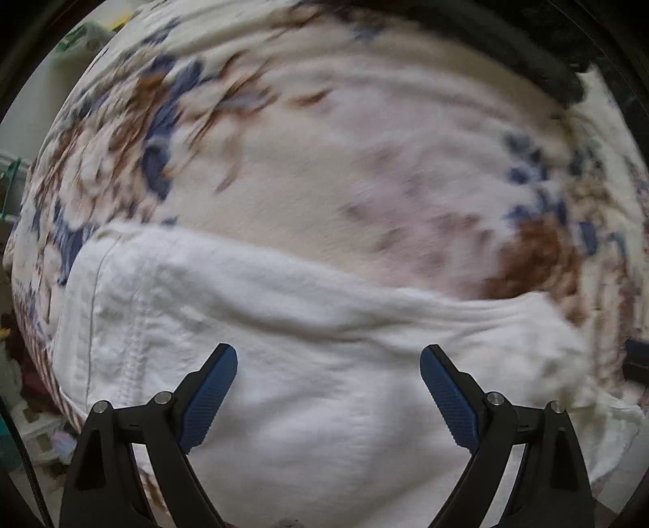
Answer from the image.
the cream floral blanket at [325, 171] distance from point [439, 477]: 243 millimeters
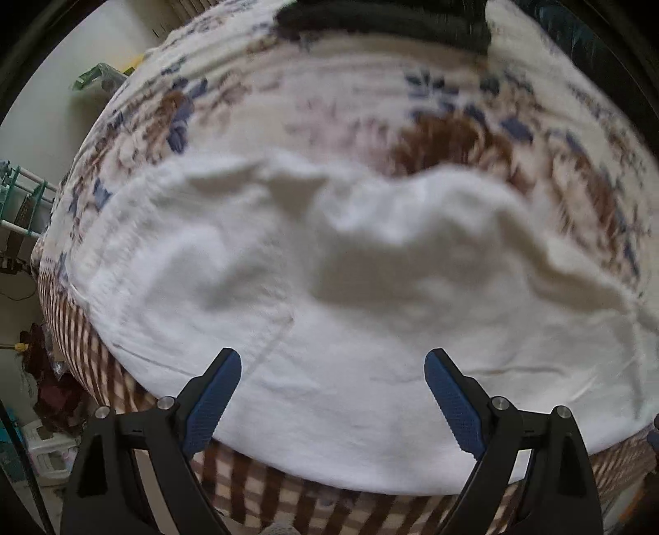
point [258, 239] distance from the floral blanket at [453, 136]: 204 millimeters
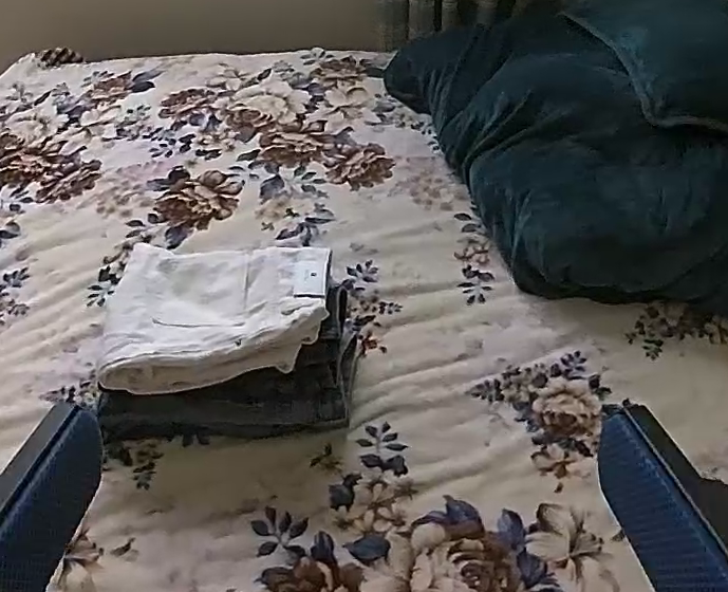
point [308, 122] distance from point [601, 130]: 637 millimeters
